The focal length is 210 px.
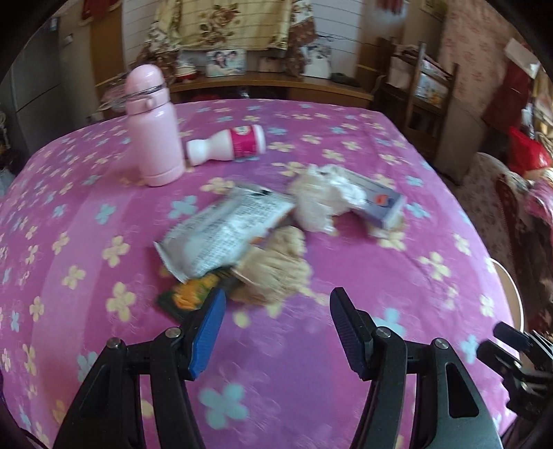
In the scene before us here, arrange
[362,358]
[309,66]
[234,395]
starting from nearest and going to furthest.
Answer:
[362,358] → [234,395] → [309,66]

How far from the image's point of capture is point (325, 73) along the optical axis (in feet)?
3.758

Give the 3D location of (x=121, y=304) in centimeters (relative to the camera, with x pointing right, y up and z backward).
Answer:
(-14.7, -6.4, -15.5)

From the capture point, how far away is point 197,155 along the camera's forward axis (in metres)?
0.271

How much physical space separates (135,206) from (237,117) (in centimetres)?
31.9

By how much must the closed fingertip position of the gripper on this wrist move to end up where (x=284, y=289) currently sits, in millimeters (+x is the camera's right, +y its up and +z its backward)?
(7, -4, -26)

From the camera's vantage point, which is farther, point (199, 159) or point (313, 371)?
point (199, 159)

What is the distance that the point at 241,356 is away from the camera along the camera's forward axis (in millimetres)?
143

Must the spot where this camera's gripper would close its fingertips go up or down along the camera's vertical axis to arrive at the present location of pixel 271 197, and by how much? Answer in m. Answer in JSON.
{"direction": "up", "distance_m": 0.075}

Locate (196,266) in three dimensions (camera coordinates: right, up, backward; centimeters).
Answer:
(-6.2, -2.3, -15.7)

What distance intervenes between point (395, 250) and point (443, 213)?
0.534ft

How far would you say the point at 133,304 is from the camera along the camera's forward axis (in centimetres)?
15.7

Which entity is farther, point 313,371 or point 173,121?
point 173,121

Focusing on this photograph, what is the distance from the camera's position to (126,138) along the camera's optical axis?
0.375m

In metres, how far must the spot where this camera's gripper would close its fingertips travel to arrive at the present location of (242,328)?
0.054

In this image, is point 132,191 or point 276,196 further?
point 132,191

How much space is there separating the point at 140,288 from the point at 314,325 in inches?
6.38

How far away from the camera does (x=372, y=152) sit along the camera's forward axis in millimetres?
364

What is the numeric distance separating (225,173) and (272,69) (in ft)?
4.528

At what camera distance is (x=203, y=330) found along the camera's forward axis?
80 millimetres

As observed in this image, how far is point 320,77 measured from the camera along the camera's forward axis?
117.3cm

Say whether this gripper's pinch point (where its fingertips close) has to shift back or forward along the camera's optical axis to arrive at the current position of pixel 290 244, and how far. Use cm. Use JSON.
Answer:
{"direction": "forward", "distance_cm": 3.3}

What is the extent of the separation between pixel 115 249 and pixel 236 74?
137.8 centimetres

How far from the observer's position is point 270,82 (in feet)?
3.307

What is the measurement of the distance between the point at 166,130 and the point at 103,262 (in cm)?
17.4

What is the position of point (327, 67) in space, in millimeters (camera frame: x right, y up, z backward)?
(364, 1209, -1120)

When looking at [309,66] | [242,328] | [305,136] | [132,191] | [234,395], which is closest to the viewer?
[234,395]
